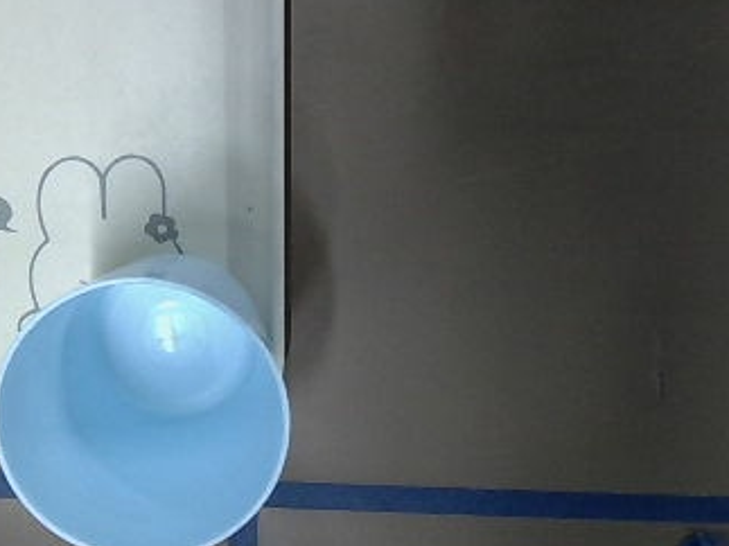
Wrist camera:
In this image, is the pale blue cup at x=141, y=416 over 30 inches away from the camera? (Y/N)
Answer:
N
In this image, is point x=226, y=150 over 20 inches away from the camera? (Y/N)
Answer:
N
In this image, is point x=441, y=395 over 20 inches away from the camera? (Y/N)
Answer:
N
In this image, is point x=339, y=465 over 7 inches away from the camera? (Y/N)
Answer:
Y
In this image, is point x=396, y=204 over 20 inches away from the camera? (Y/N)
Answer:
N
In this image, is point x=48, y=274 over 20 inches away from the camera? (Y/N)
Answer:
N
